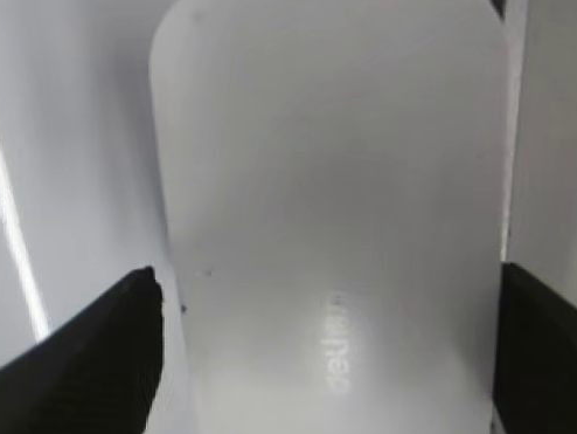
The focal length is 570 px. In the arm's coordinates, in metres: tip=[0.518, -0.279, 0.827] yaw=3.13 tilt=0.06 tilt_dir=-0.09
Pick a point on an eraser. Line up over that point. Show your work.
Eraser: pixel (329, 217)
Going straight down, the gripper lands at: (320, 303)
Gap right in the image ≈ 0.002 m
Gap up in the image ≈ 0.026 m
Image right, in the arm's axes = (cos(yaw), sin(yaw)) = (cos(3.13), sin(3.13)) = (-1.000, 0.012)
Image up, in the arm's axes = (-sin(yaw), cos(yaw)) = (-0.012, -1.000)
Move = gap right * image right + gap up * image up = 0.002 * (-1.000, 0.012) + 0.026 * (-0.012, -1.000) = (-0.002, -0.026) m
Target = tip + move = (0.518, -0.279) + (-0.002, -0.026) = (0.516, -0.305) m
Length of the move = sqrt((-0.002)^2 + (-0.026)^2) = 0.026 m
Lined up to begin with (within 0.02 m)? 0.026 >= 0.02, so no
